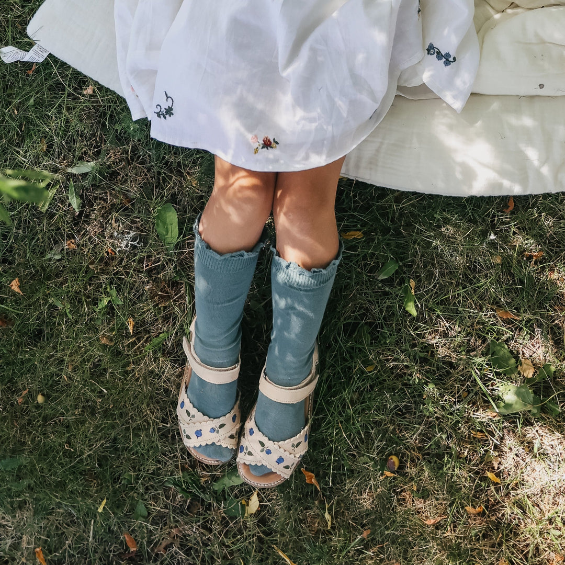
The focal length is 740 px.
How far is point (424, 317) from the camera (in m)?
0.93
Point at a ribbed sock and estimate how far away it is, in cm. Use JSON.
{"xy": [218, 326], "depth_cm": 82.2}
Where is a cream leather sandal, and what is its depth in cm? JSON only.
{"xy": [196, 418], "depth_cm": 88.1}
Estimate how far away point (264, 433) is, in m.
0.87
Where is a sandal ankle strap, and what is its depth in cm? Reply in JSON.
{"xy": [206, 369], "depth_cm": 84.5}
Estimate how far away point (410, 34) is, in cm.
73.2
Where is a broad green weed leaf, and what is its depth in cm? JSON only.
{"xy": [167, 225], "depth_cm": 94.1}
